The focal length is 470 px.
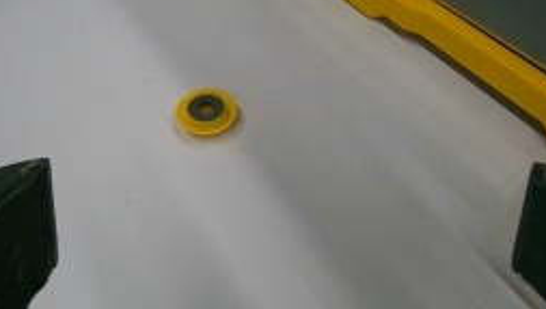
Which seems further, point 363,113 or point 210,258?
point 363,113

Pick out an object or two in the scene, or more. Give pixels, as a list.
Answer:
- small yellow washer-like ring (206, 109)

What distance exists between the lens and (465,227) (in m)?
0.200

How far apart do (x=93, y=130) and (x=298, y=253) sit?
0.374 ft

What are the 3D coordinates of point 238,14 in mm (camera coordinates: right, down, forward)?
(-21, -85, 279)

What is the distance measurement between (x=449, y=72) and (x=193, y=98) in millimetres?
137

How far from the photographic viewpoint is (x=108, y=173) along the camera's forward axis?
0.680 feet

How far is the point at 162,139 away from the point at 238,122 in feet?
0.122

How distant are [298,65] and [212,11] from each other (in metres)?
0.068

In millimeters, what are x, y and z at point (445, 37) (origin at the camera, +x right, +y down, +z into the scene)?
(88, -60, 246)

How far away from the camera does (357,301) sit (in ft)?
0.589

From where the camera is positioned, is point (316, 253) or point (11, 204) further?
point (316, 253)

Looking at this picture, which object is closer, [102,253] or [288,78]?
[102,253]

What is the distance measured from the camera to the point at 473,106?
240 mm

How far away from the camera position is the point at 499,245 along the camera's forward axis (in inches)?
7.72

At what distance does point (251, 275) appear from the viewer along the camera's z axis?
18.3 cm

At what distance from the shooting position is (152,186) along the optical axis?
0.670ft

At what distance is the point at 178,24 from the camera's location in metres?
0.270
